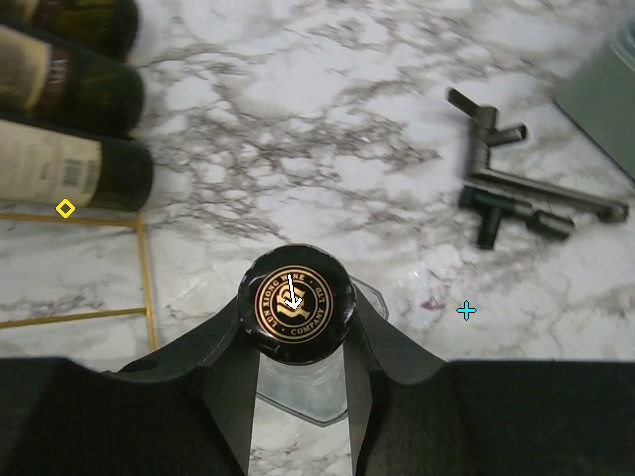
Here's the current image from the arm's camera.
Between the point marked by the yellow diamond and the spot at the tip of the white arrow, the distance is 387 mm.
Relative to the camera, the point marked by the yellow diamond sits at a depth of 395 mm.
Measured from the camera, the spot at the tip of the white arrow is 107 mm away.
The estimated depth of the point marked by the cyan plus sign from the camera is 420 mm.
